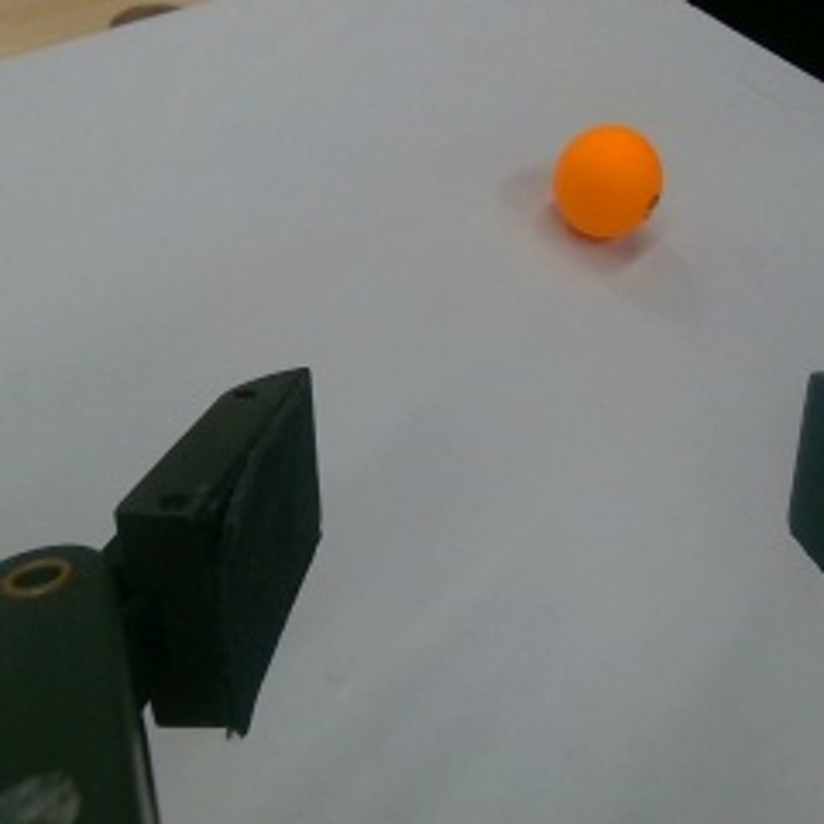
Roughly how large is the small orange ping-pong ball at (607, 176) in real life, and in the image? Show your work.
Actual size ≈ 4.0 cm
Endpoints: (607, 125), (607, 238)
Size in the image = 238 - 125 = 113 px
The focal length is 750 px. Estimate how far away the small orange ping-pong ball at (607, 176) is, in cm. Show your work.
Distance from the camera = focal length * actual size / size in the image = 750 * 4.0 / 113 = 26.5 cm
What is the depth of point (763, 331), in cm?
27.8
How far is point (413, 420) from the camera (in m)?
0.222
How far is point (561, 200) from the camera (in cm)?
27.5
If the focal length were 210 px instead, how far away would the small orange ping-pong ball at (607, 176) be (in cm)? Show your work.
Distance from the camera = focal length * actual size / size in the image = 210 * 4.0 / 113 = 7.4 cm
